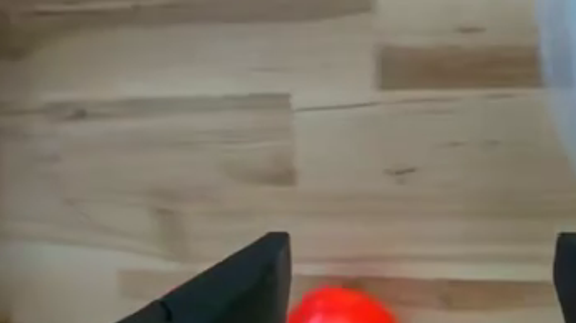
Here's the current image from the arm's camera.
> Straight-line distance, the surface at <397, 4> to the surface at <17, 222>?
Around 24.5 cm.
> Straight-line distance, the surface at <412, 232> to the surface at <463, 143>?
Around 5.0 cm.
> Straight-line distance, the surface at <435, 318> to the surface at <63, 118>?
Around 22.1 cm.
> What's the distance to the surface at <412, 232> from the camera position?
It's roughly 25.1 cm from the lens.
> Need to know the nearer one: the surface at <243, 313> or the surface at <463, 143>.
The surface at <243, 313>, I think.
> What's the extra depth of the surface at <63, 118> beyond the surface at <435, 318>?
It's 5.7 cm farther away.
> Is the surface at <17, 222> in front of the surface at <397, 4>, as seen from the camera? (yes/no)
No
